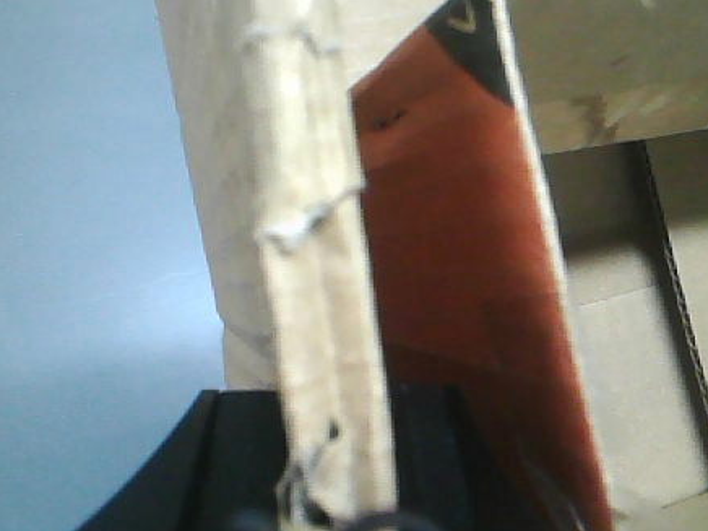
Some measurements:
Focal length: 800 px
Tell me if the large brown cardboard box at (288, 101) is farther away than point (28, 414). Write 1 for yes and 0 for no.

0

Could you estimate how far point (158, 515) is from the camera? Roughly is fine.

83 millimetres

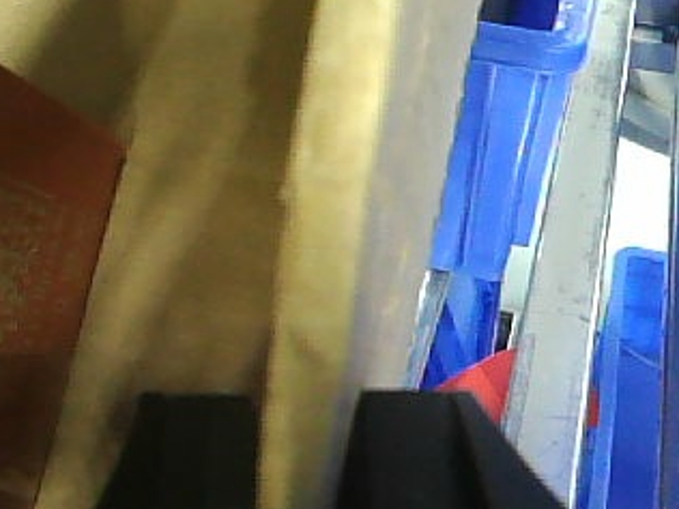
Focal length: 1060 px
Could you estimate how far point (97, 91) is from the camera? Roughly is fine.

270 millimetres

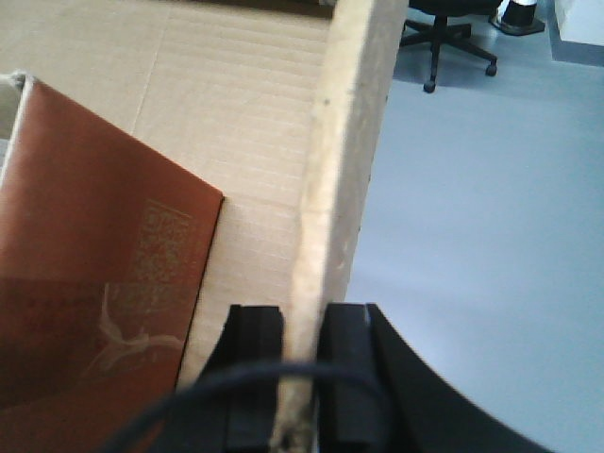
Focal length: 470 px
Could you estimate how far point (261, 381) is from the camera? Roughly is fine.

86 millimetres

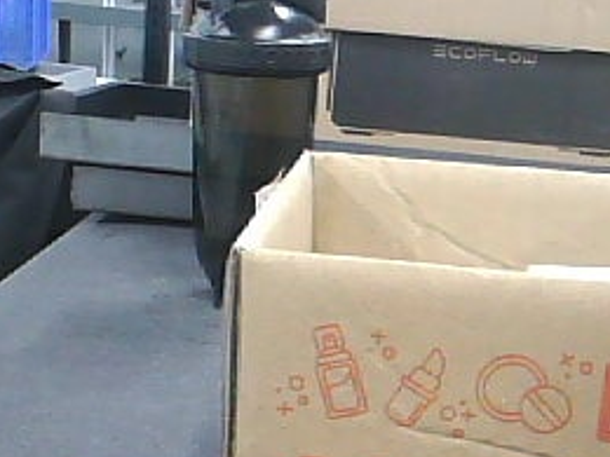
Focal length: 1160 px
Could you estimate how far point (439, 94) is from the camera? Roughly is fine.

923 millimetres

